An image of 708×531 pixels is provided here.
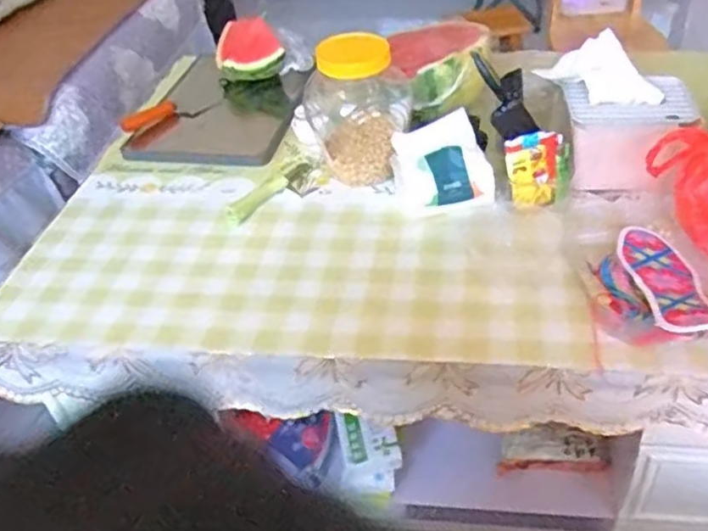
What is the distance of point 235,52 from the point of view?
1199 millimetres

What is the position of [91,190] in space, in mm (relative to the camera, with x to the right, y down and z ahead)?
(-404, -116, 1062)

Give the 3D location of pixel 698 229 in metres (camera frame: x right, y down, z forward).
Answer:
(0.372, -0.039, 0.702)

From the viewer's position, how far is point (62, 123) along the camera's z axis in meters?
1.472

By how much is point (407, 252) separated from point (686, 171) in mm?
338

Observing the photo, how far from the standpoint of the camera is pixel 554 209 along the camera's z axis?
0.852 metres

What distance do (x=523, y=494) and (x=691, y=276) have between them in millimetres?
427

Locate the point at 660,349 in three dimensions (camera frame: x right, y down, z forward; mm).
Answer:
(320, 88, 682)

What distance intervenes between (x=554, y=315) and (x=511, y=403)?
10.9 centimetres

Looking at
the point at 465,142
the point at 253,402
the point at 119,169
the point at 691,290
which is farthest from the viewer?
the point at 119,169

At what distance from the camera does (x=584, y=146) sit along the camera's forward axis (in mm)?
858

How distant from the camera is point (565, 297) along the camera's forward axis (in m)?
0.754

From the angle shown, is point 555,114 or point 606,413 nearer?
point 606,413

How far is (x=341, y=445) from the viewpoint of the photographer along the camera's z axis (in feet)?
3.259

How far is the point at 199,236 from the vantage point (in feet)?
3.107

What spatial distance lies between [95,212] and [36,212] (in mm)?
526

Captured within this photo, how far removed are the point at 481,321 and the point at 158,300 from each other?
0.398 m

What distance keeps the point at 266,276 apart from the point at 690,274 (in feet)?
1.681

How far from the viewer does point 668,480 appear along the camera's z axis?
0.833 meters

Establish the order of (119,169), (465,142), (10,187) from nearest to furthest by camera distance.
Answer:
(465,142) → (119,169) → (10,187)

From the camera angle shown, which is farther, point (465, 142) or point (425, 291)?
point (465, 142)

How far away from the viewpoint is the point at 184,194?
1027 mm
